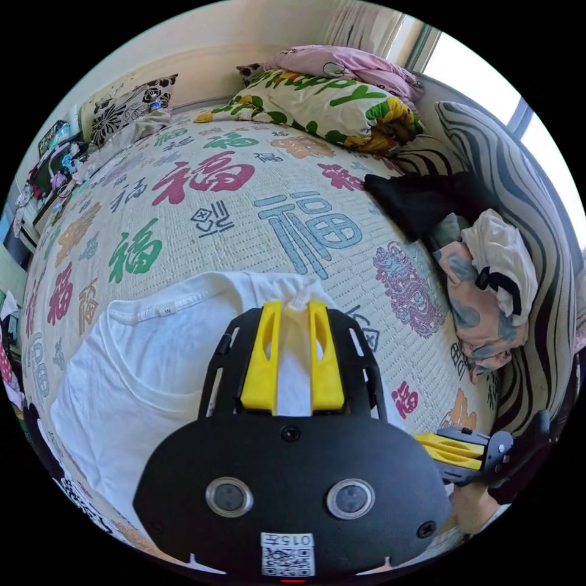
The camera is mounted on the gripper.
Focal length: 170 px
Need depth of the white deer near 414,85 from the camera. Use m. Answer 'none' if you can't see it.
none
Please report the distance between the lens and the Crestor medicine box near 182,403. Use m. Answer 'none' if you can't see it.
none
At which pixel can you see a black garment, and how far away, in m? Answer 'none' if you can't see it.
421,198, 0.278 meters
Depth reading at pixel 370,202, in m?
roughly 0.307 meters
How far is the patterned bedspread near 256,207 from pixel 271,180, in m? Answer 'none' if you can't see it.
roughly 0.090 meters
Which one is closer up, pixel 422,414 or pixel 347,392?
pixel 347,392
